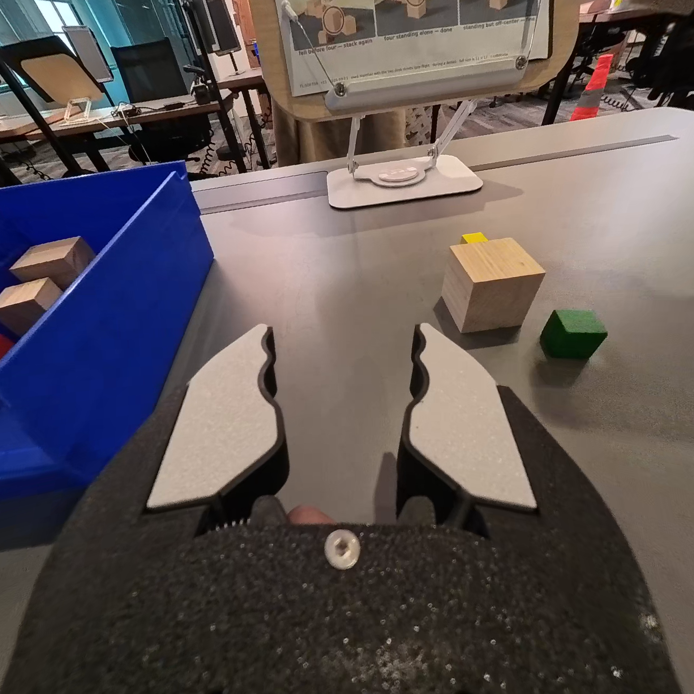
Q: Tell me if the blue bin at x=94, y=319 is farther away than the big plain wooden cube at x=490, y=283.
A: no
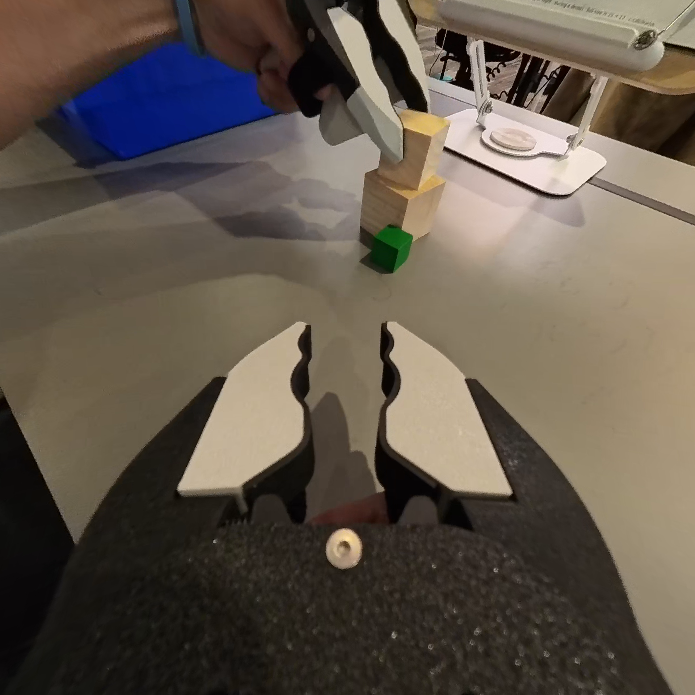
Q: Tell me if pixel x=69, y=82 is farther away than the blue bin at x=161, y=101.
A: no
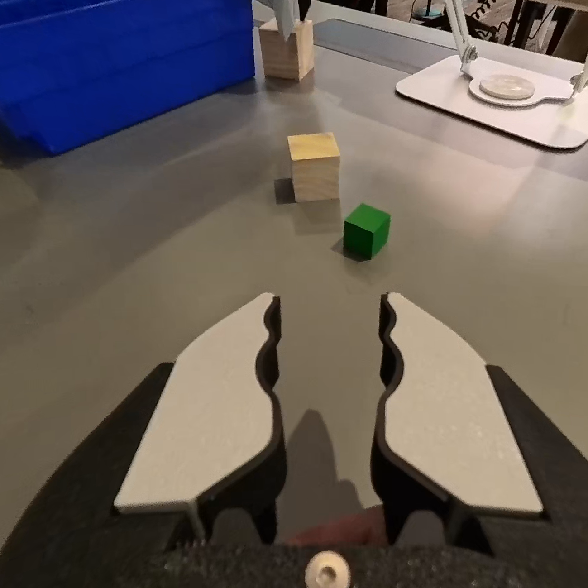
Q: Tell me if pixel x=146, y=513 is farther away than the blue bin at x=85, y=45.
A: no
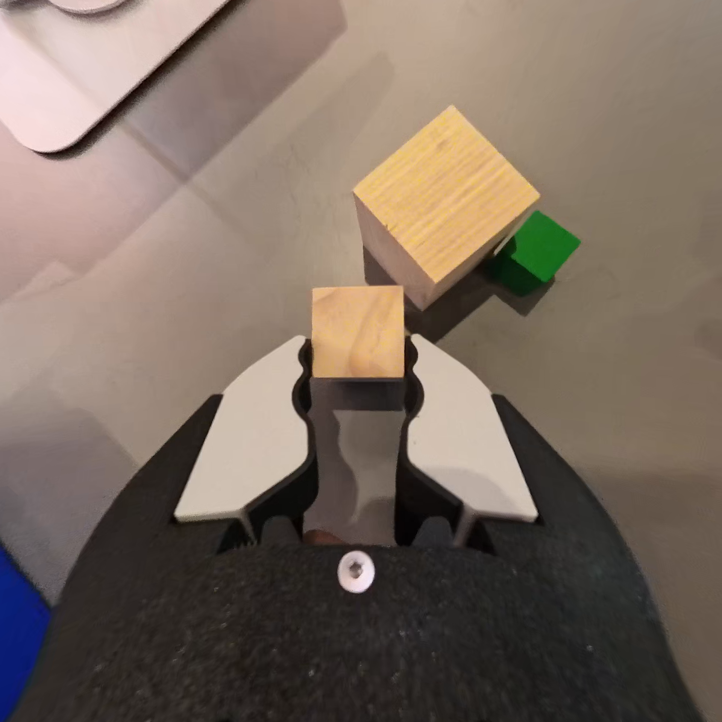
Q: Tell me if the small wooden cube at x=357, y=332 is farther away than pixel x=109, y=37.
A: no
